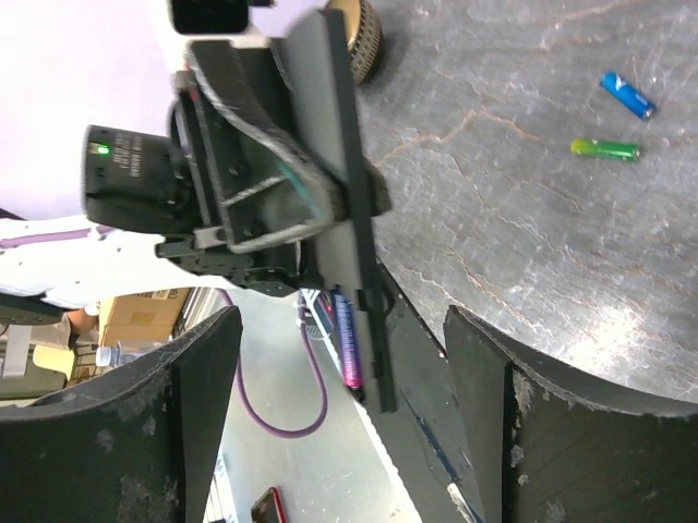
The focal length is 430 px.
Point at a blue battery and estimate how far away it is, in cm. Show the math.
Pixel: (614, 84)
Endpoints: (604, 75), (651, 115)
Span in the image = √((651 - 604)² + (115 - 75)²) = 62 px
Real span ≈ 4.2 cm
Distance from the camera = focal length × real span / span in the image = 430 × 4.2 / 62 = 29.1 cm
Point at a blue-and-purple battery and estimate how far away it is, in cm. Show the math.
Pixel: (343, 307)
Endpoints: (340, 292), (355, 398)
Span in the image = √((355 - 340)² + (398 - 292)²) = 107 px
Real span ≈ 4.7 cm
Distance from the camera = focal length × real span / span in the image = 430 × 4.7 / 107 = 18.9 cm
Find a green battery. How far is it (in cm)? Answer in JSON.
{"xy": [587, 147], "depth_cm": 29.0}
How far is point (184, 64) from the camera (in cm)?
20.7
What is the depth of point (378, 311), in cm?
15.9
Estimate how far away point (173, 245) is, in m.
0.339
